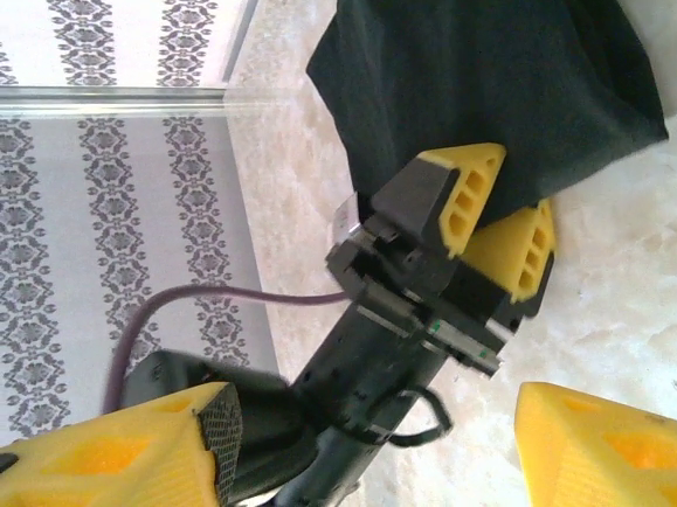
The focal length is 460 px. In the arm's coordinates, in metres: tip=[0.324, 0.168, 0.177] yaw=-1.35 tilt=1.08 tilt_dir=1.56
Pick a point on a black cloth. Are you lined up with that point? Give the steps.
Black cloth: at (453, 46)
Going straight down, the gripper lands: right of the picture
Gap right in the picture ≈ -0.138 m
Gap up in the picture ≈ 0.093 m
Picture right, in the arm's axes = (cos(yaw), sin(yaw)) = (cos(-1.35), sin(-1.35)) = (0.219, -0.976)
Picture up, in the arm's axes = (-sin(yaw), cos(yaw)) = (0.976, 0.219)
Move = gap right × picture right + gap up × picture up = -0.138 × (0.219, -0.976) + 0.093 × (0.976, 0.219) = (0.061, 0.155) m
Target = tip + move = (0.324, 0.168) + (0.061, 0.155) = (0.385, 0.323) m
Length of the move = √(0.061² + 0.155²) = 0.167 m
Lined up (within 0.02 m)? 0.167 ≥ 0.02, so no
